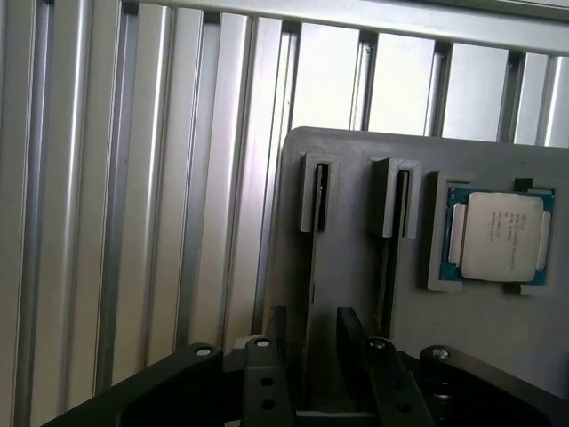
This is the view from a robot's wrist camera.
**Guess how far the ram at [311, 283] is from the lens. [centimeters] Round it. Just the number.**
17

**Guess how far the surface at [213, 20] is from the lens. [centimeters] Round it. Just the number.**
18

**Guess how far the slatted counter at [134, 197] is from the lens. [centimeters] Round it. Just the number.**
18

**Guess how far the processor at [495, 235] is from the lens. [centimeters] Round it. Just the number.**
16

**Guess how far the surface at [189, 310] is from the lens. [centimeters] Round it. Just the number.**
18

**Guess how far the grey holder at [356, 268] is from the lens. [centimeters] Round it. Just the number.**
18

